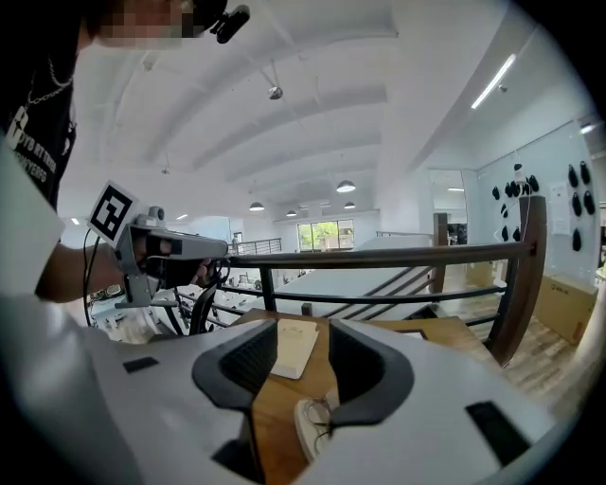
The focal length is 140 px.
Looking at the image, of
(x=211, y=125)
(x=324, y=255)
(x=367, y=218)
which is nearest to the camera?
(x=324, y=255)

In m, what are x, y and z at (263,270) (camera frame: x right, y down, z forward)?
(-0.218, 0.131, 0.769)

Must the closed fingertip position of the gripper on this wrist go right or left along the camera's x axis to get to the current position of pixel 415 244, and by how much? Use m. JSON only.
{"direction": "right", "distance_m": 1.521}

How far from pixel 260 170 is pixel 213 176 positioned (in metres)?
1.958

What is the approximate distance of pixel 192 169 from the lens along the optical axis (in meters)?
3.619

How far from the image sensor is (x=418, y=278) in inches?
63.02

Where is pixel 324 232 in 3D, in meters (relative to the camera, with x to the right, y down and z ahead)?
(0.901, -0.605, 6.023)

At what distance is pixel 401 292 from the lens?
170.0cm

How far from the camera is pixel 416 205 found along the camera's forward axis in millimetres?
2363

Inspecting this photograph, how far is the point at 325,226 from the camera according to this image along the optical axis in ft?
19.697

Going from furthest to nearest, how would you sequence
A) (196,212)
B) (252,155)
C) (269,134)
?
1. (196,212)
2. (252,155)
3. (269,134)

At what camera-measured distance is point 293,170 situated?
4.588 metres

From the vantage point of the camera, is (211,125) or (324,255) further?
(211,125)

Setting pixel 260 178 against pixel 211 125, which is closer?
pixel 211 125

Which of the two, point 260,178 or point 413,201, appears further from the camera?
point 260,178

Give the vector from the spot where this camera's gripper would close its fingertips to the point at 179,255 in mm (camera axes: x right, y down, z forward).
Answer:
(-157, -42, 48)

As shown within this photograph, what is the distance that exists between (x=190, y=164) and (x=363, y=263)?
5.466m

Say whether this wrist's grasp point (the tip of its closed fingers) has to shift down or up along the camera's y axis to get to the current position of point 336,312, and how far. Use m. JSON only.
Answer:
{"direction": "down", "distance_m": 0.940}

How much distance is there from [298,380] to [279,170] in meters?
5.213

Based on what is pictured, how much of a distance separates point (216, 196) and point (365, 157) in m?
5.515

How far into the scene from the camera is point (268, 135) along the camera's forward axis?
296.4 cm

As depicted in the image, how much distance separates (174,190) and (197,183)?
0.948 metres

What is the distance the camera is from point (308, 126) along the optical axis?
9.050 ft

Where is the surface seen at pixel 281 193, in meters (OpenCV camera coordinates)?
(-0.894, -2.215, 5.723)

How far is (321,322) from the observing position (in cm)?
57.0

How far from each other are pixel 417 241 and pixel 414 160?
1.248 m

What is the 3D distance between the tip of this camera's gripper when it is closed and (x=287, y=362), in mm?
332
